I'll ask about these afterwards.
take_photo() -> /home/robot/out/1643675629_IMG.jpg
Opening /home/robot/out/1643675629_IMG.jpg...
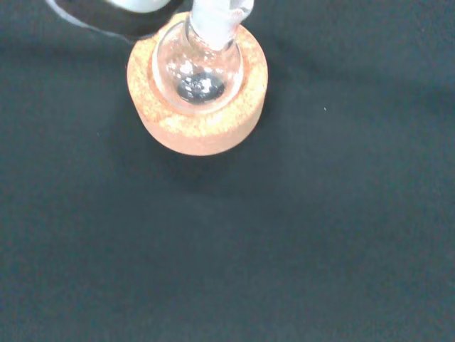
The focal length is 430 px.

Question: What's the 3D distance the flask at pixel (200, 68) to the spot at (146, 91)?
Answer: 1.3 in.

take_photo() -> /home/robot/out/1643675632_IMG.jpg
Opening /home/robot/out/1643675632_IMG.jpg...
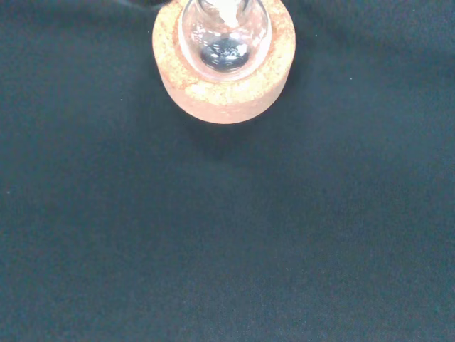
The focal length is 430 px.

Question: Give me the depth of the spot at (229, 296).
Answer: 9.3 in.

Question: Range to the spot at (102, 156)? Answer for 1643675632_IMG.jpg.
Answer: 9.9 in.

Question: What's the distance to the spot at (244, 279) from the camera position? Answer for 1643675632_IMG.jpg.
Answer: 9.3 in.

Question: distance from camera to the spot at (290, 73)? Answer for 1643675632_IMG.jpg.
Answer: 10.4 in.

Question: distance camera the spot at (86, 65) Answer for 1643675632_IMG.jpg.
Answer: 10.4 in.

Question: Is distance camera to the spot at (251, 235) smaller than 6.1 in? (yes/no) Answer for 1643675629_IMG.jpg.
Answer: No.

